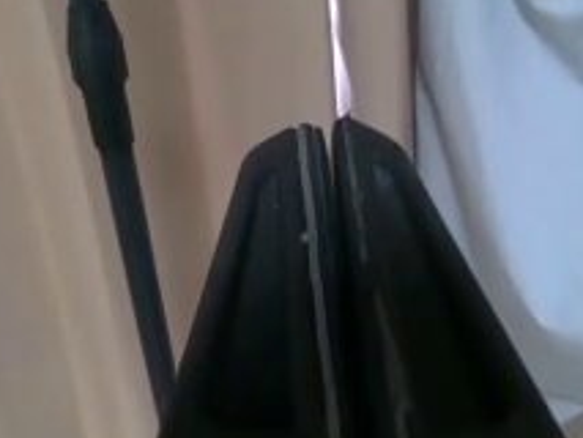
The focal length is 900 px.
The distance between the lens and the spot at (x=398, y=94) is 76 cm.
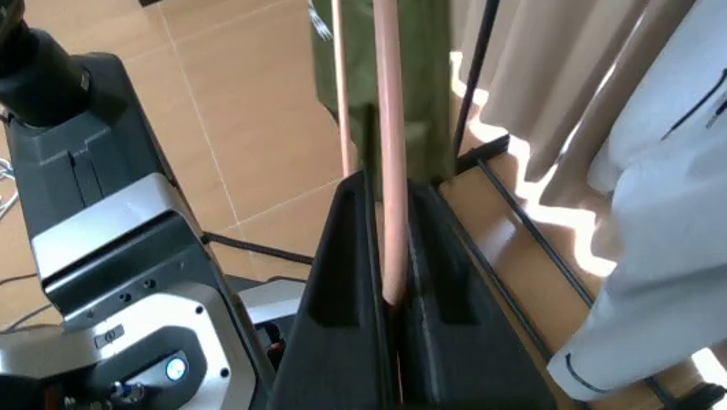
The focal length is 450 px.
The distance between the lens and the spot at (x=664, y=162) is 48 cm.
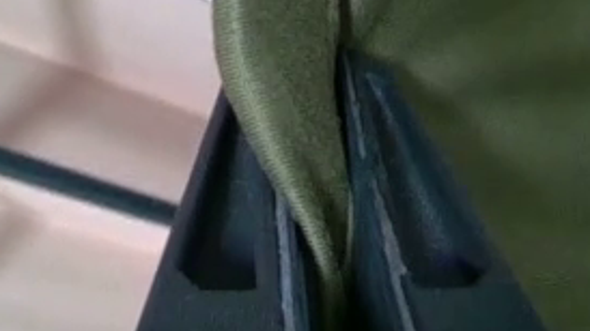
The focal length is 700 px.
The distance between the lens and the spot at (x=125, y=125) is 75 cm.
